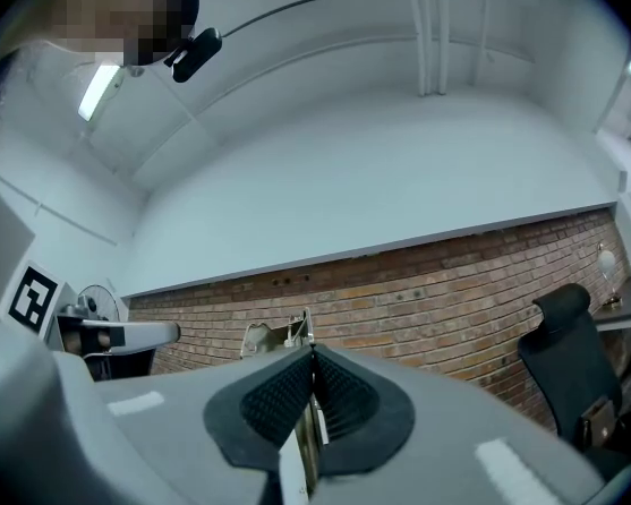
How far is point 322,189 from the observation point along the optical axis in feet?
3.245

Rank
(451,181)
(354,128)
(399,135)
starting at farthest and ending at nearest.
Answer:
(354,128) → (399,135) → (451,181)

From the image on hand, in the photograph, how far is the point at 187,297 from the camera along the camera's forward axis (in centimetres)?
119.7

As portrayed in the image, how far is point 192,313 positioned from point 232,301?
1.485 feet

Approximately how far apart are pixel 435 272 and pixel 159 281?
2048 mm

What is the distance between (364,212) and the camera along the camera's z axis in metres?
0.847

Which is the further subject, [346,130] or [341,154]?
[346,130]

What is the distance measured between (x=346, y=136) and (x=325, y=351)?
1.412 meters

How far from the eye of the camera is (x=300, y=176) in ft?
3.588

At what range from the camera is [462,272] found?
0.707 metres

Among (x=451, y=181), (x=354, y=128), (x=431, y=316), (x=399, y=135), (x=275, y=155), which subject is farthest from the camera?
(x=275, y=155)

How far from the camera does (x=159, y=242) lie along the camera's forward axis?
1435 mm

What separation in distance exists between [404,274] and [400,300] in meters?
0.133

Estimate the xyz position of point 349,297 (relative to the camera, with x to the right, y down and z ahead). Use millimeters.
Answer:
(172, 225, 837)

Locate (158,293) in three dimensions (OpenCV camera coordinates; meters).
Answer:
(-1.635, 0.413, 1.371)

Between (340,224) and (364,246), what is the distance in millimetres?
170

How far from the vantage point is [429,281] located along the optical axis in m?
0.746

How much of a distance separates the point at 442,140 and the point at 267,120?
69.23 inches

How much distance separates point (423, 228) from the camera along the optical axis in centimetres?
72.4

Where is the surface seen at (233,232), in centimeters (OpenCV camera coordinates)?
(-54.3, -13.6, 107.6)

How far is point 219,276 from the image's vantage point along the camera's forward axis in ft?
3.235

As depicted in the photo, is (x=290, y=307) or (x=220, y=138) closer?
(x=290, y=307)

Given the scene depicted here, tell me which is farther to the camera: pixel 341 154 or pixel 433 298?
pixel 341 154
